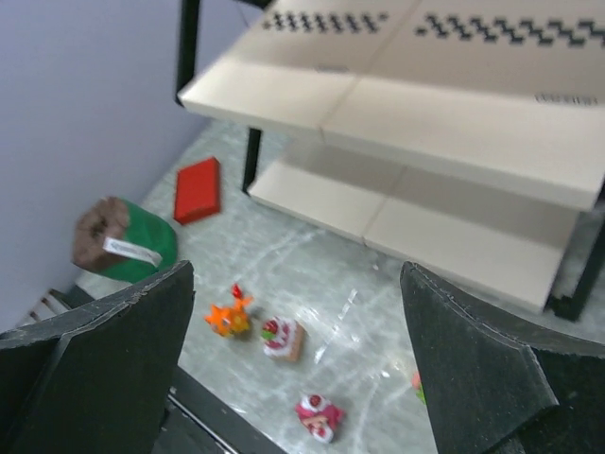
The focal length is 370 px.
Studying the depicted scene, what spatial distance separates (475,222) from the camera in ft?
1.576

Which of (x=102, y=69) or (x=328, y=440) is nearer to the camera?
(x=328, y=440)

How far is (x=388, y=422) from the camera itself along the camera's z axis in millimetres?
413

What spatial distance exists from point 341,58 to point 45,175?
1.810ft

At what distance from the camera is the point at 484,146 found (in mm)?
292

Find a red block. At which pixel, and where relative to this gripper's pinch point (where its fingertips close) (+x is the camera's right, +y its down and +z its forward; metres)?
(198, 190), offset (-0.202, -0.082, 0.542)

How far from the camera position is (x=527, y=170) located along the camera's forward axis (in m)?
0.268

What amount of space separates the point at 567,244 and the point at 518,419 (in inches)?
17.70

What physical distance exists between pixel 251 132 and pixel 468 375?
1.949ft

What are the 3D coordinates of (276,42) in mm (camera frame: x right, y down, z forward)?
(-43, -242, 489)

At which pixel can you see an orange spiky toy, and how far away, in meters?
(229, 317), 0.489 meters

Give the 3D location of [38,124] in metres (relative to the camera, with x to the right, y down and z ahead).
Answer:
(-0.450, -0.167, 0.610)

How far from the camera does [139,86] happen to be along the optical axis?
729mm

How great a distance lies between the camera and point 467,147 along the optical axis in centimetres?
29.7

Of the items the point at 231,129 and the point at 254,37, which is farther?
the point at 231,129

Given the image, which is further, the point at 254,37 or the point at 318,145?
the point at 318,145

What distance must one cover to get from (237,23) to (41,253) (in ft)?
2.137

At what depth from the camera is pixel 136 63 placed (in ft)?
2.333

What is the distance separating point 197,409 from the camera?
0.494 metres
